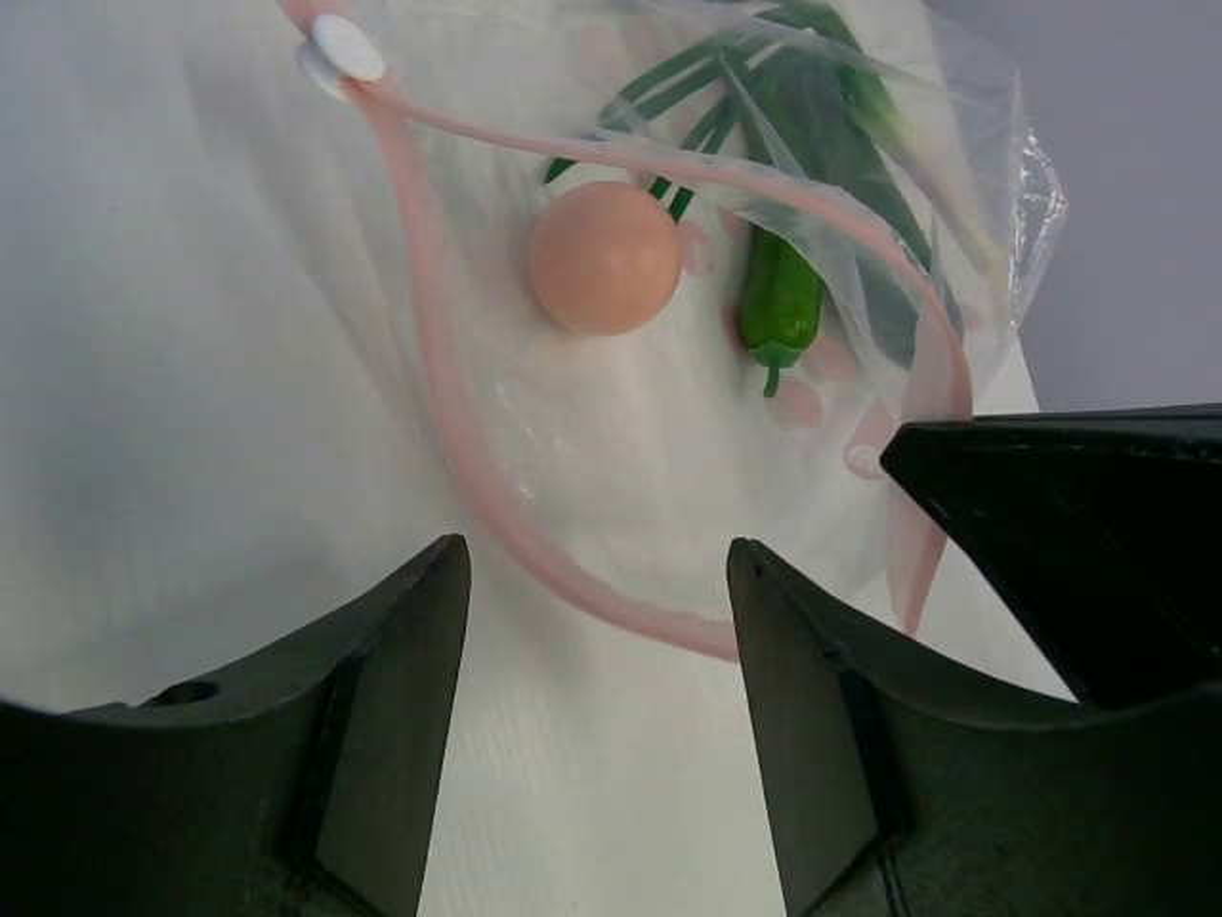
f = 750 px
Find the depth of the pink zip strip. Answer: Roughly 21.6 cm
How wide does the hand have to open to take the orange ball? Answer: Roughly 5.0 cm
Quick check: how far is the white slider located at (x=350, y=44) from the pink zip strip located at (x=457, y=449)? Answer: Roughly 10.4 cm
Camera-to-white slider range? Answer: Roughly 15.6 cm
